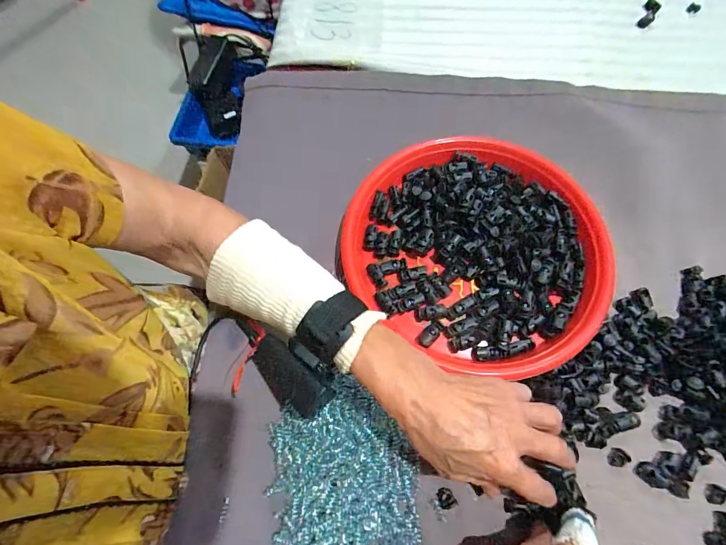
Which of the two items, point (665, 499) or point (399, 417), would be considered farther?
point (665, 499)

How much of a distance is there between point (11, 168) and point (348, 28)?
475 millimetres

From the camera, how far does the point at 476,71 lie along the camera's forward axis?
48.7 cm

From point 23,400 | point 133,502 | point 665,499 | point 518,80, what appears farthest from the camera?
point 518,80

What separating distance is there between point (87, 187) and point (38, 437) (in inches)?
5.18

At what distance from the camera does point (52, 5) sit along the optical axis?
4.831 feet

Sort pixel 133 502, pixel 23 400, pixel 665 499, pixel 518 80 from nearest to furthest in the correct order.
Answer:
pixel 23 400, pixel 133 502, pixel 665 499, pixel 518 80

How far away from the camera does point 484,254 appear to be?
365 millimetres

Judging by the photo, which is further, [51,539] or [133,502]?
[133,502]

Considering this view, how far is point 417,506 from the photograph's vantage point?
0.30 metres

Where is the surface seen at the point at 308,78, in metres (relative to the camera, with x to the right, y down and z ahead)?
(-0.070, -0.251, 0.479)

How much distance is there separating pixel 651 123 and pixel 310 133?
0.42 m

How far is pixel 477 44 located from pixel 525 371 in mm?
446

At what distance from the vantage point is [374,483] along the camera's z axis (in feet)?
0.98

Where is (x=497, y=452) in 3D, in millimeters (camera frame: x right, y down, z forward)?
(90, 119, 246)

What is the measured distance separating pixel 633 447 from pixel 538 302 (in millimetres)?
141

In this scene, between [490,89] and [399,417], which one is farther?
[490,89]

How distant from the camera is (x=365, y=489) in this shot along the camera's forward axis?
0.976ft

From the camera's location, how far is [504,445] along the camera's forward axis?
0.25 m

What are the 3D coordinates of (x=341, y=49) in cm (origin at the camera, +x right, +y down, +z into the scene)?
(-3.0, -30.2, 50.1)

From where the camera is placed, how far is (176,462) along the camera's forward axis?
0.27m

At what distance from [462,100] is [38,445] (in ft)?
1.67

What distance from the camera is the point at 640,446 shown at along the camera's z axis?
31.5 cm
